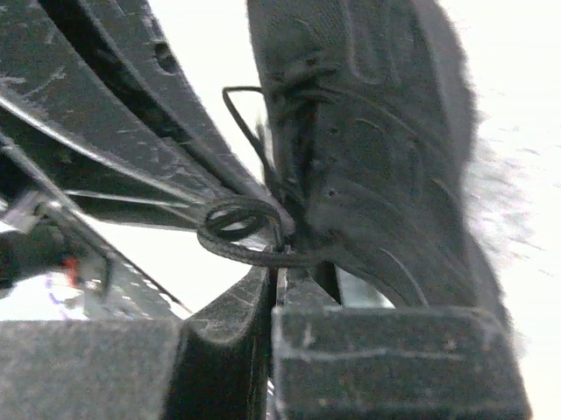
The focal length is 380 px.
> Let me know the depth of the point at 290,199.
16.7 cm
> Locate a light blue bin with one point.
I can't answer that: there isn't a light blue bin in the photo.
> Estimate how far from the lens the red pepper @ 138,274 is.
I can't see the red pepper here.
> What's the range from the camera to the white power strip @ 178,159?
The camera can't see the white power strip from here.
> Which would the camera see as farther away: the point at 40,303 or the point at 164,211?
the point at 40,303
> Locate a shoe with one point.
374,149
